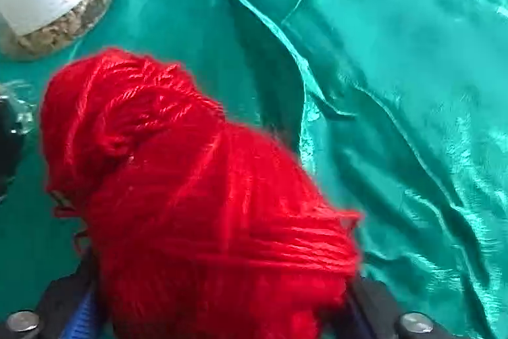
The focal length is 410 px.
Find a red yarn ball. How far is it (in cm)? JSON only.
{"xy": [199, 202], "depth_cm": 8.9}
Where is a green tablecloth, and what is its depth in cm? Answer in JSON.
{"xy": [482, 31], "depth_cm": 16.9}
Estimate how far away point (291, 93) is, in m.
0.162
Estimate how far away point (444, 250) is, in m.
0.116
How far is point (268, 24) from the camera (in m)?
0.180
